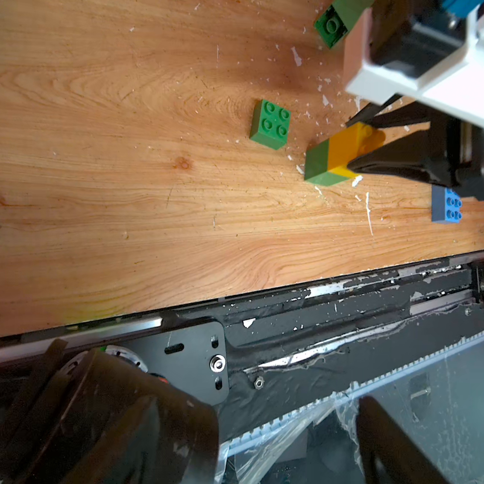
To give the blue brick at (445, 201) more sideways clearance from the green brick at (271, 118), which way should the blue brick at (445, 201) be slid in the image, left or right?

right

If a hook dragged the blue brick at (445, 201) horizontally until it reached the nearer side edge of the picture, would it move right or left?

right

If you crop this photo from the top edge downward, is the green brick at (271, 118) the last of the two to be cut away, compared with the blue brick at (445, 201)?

no

